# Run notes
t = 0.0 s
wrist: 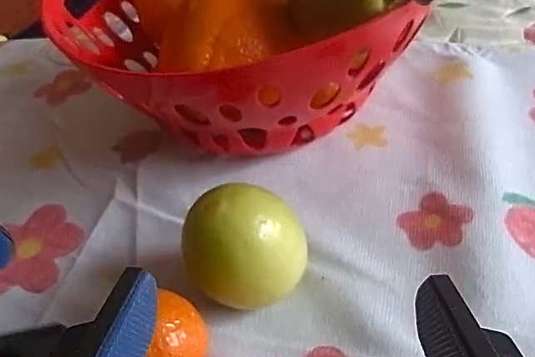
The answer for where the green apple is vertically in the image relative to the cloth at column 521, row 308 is up.
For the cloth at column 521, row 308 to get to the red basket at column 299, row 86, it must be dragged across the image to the left.
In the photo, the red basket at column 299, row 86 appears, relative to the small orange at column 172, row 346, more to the right.
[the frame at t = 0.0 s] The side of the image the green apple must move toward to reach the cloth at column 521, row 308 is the right.
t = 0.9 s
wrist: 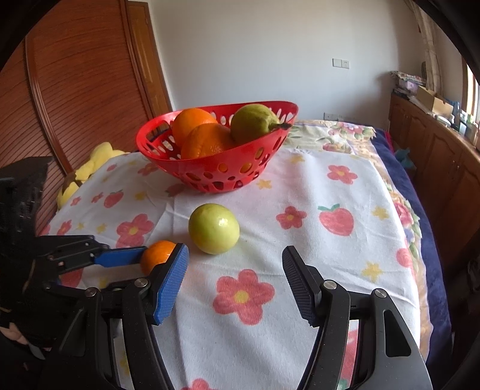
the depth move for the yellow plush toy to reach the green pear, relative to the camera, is closer
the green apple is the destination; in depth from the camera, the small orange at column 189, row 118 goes closer
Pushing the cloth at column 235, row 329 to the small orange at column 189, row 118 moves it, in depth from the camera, farther
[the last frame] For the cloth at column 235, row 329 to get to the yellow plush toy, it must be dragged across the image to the left.
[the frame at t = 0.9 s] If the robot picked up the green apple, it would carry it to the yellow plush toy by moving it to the left in the frame.
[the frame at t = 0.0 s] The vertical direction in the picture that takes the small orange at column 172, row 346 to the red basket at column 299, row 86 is up.
